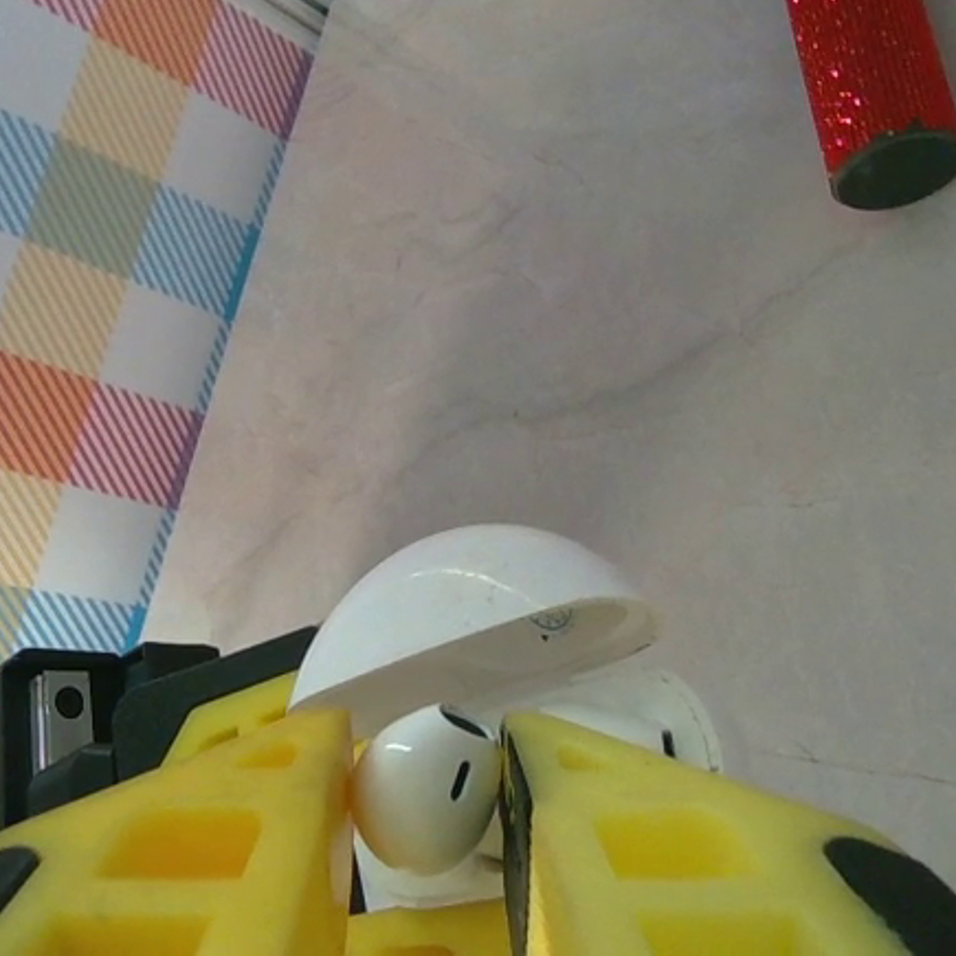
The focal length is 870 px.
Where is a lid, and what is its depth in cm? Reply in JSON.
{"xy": [486, 609], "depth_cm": 9.4}
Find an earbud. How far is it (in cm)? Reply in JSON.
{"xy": [423, 796], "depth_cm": 7.9}
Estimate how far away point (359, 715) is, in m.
0.106
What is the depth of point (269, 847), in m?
0.064
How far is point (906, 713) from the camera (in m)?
0.246
